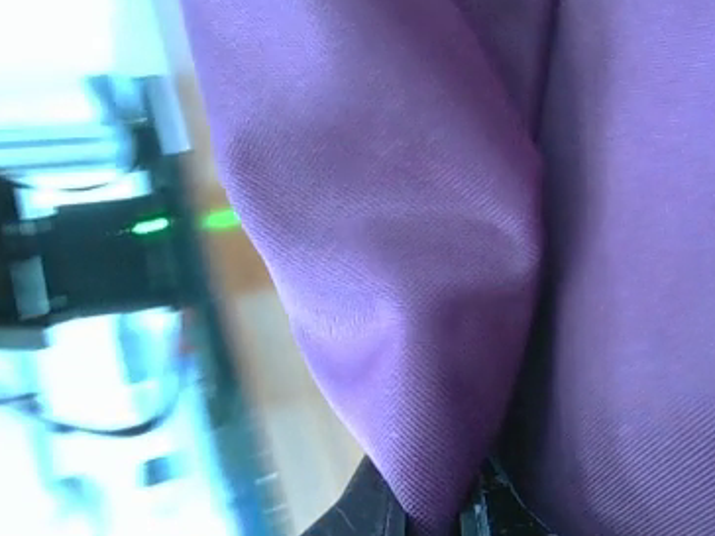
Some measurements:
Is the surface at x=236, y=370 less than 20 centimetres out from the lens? nope
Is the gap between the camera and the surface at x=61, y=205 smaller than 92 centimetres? yep
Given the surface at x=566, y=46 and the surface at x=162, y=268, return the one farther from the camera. surface at x=162, y=268
